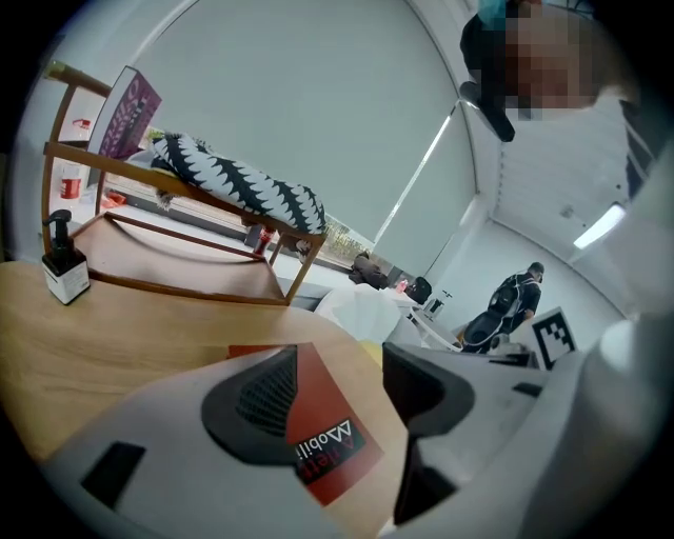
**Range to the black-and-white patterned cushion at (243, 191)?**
approximately 209 millimeters

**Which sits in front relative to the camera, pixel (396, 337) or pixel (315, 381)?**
pixel (315, 381)

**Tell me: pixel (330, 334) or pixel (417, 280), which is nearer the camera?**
pixel (330, 334)

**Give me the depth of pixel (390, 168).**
approximately 973 millimeters

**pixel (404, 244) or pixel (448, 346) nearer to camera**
pixel (448, 346)

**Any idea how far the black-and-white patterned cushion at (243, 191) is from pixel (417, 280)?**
approximately 2524 millimeters

